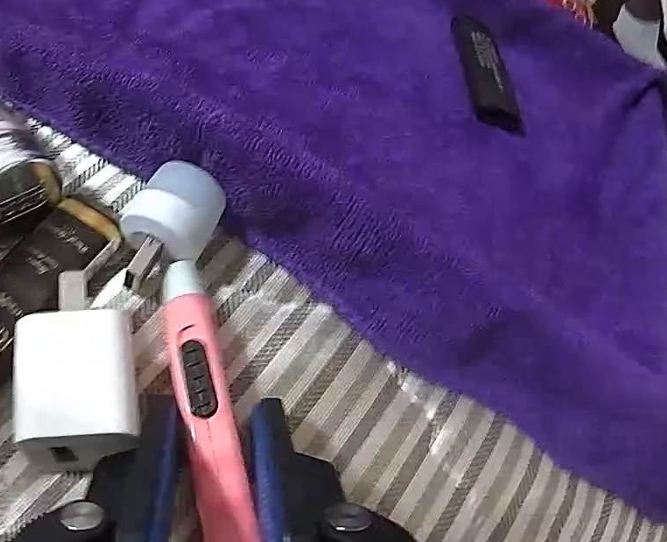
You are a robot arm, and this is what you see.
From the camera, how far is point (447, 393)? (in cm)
About 14.5 centimeters
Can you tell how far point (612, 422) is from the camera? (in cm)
About 12.7 centimeters
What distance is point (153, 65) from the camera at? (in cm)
About 18.3 centimeters
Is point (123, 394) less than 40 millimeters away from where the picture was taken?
No
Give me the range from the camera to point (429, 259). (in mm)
About 125 millimeters
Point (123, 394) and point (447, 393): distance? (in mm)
About 87 millimeters
